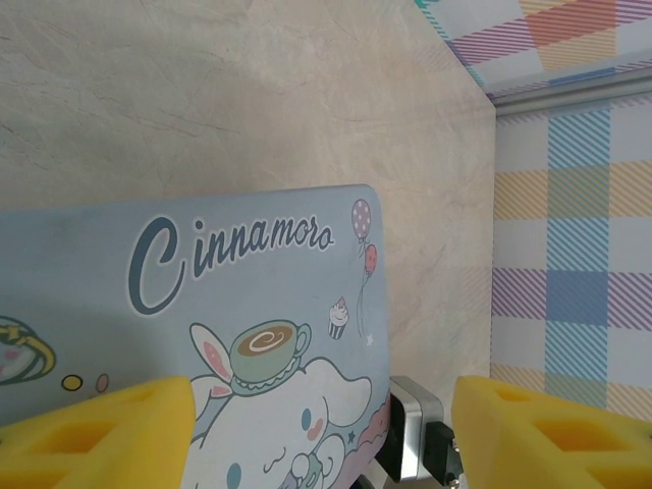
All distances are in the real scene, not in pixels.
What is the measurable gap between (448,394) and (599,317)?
1.093ft

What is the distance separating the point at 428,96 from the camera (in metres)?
0.437

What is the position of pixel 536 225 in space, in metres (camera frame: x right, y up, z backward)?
(0.383, 0.036, -0.704)

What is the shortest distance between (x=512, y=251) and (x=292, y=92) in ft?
1.993

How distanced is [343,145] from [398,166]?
9.5cm

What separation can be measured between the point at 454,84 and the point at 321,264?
0.452 meters

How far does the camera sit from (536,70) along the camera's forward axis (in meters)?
0.610

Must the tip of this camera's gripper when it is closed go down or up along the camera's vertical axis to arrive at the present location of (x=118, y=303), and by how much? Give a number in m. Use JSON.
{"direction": "up", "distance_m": 0.022}

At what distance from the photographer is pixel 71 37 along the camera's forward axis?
0.150 m

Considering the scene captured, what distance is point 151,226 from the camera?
0.099 m

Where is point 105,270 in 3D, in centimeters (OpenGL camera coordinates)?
(-4.9, -0.6, -9.1)

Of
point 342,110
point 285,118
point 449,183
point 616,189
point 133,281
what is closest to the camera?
point 133,281

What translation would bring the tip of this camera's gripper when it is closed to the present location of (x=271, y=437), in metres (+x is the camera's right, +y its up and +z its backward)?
(-0.017, -0.029, -0.040)

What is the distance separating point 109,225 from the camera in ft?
0.301

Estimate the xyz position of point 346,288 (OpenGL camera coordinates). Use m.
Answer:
(0.011, -0.018, -0.167)

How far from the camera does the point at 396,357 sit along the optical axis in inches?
15.00

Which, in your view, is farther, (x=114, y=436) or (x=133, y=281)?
(x=133, y=281)

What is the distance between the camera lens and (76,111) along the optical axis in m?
0.152

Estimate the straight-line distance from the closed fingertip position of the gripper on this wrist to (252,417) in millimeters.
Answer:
44

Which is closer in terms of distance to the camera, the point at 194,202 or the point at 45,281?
the point at 45,281

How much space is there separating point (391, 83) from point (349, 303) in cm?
26.7

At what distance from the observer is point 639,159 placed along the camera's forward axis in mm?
621

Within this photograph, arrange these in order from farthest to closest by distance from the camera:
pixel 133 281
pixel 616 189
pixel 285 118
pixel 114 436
pixel 616 189 > pixel 285 118 > pixel 133 281 > pixel 114 436

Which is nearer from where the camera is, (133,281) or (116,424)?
(116,424)

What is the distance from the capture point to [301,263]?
14.3 cm

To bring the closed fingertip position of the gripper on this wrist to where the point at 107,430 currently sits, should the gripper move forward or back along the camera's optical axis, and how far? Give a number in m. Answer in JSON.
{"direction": "back", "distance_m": 0.024}

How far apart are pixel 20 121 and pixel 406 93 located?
33.5 centimetres
